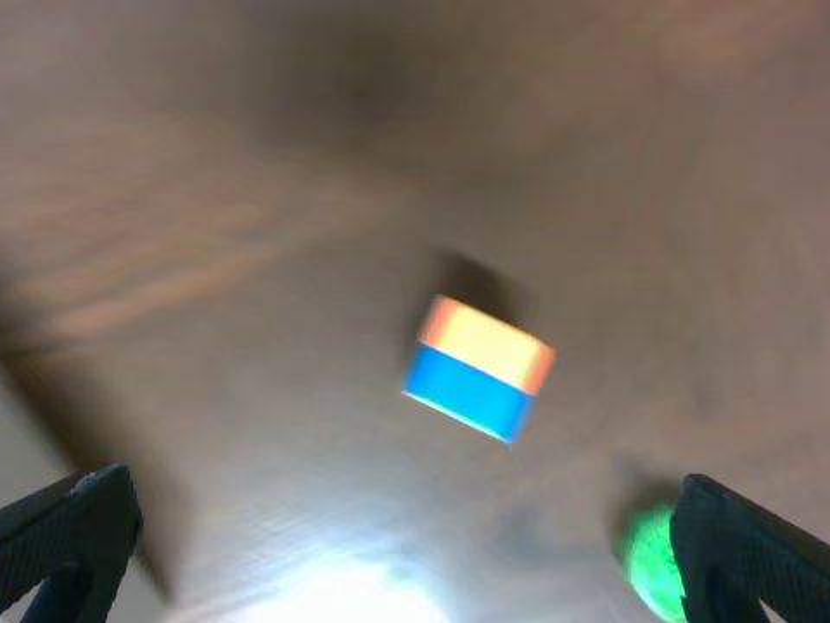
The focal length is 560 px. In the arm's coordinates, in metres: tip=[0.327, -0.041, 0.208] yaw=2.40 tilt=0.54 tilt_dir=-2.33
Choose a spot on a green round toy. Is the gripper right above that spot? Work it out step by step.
Green round toy: pixel (652, 571)
Spot straight below the gripper: (394, 415)
Gap right in the picture ≈ 0.133 m
Gap up in the picture ≈ -0.077 m
Picture right, in the arm's axes = (cos(yaw), sin(yaw)) = (cos(2.40), sin(2.40)) = (-0.737, 0.675)
Picture up, in the arm's axes = (-sin(yaw), cos(yaw)) = (-0.675, -0.737)
Move = gap right * picture right + gap up * picture up = 0.133 * (-0.737, 0.675) + (-0.077) * (-0.675, -0.737) = (-0.046, 0.147) m
Target = tip + move = (0.327, -0.041) + (-0.046, 0.147) = (0.281, 0.106) m
Length of the move = sqrt((-0.046)^2 + 0.147^2) = 0.154 m
Lined up (within 0.02 m)? 0.154 >= 0.02, so no
